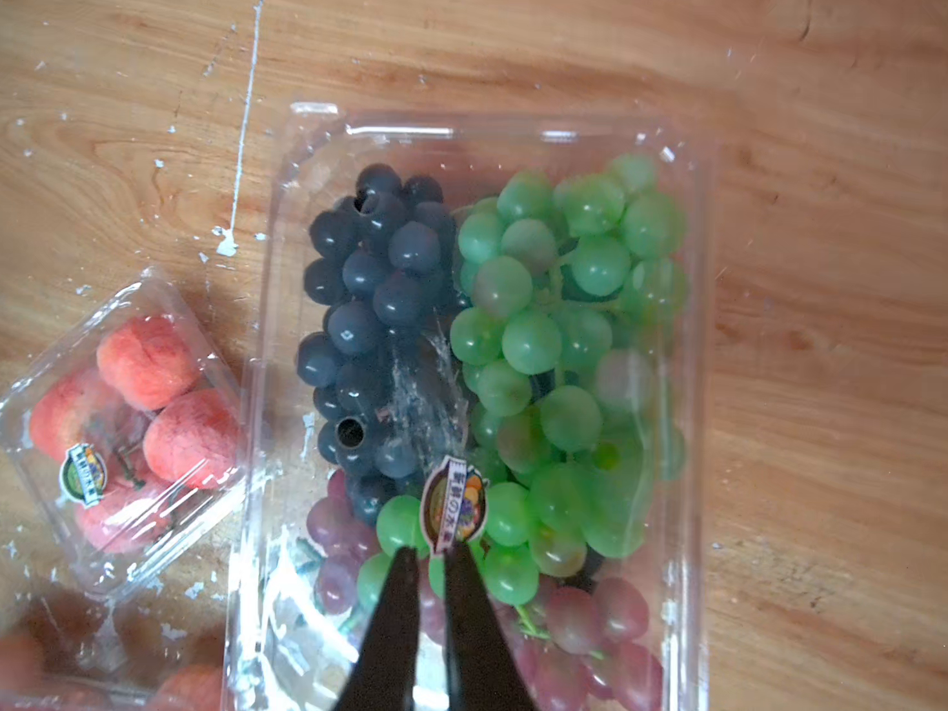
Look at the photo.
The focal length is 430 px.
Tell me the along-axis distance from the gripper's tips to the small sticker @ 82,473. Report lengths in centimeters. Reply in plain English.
Only counting the approach direction, the small sticker @ 82,473 is forward of the fingertip plane by 7.3 centimeters.
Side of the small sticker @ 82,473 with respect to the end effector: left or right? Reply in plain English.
Aligning the TCP with the small sticker @ 82,473 requires a shift to the left.
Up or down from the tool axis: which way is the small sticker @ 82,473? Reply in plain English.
In gripper coordinates, the vertical direction toward the small sticker @ 82,473 is down.
